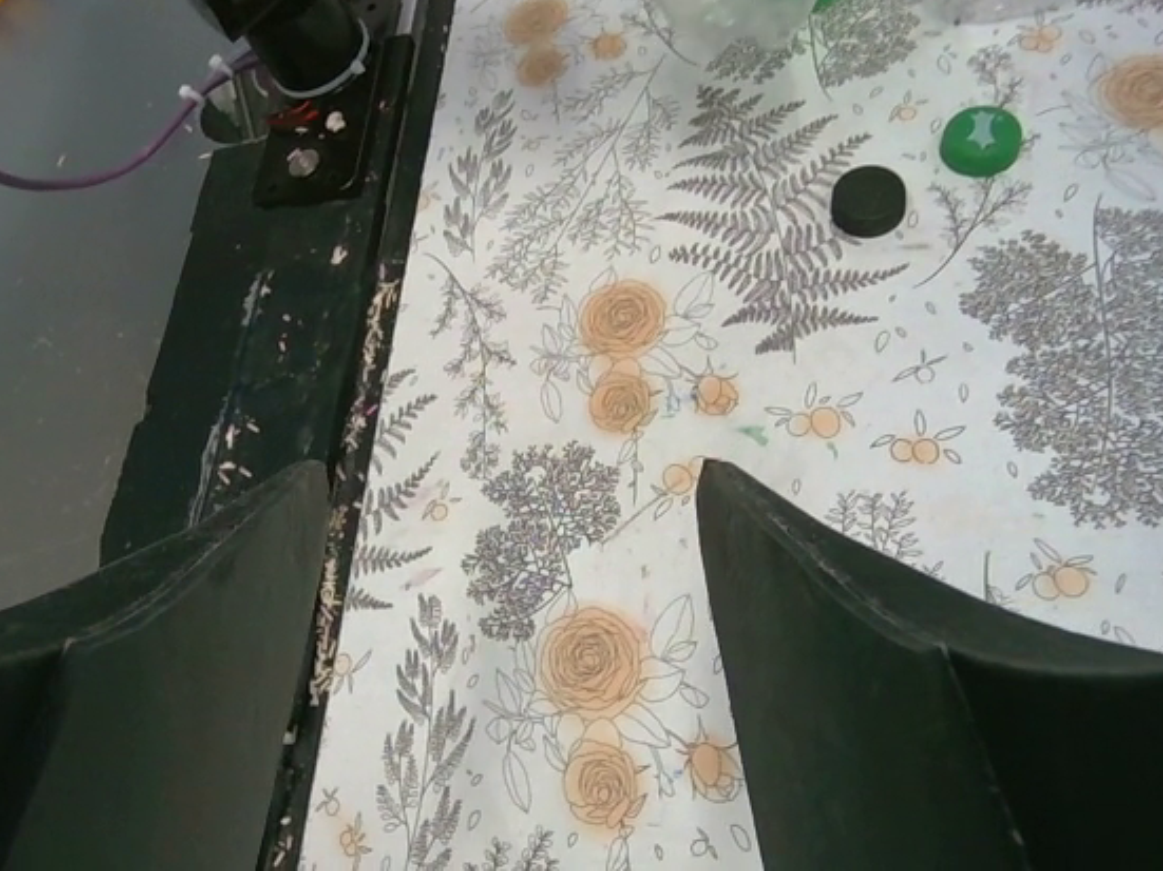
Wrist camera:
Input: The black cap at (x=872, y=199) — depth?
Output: 34.5 cm
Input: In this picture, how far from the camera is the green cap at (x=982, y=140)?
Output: 33.8 cm
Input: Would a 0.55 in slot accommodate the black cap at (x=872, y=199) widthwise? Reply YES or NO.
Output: NO
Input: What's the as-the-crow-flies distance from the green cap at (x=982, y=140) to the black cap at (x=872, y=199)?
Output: 4.9 cm
